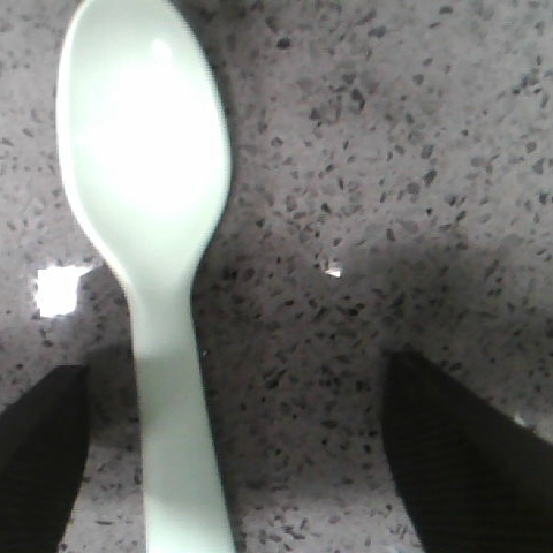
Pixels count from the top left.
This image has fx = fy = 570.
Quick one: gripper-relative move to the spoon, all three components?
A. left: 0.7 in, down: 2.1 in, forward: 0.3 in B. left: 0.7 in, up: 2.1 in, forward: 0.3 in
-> B
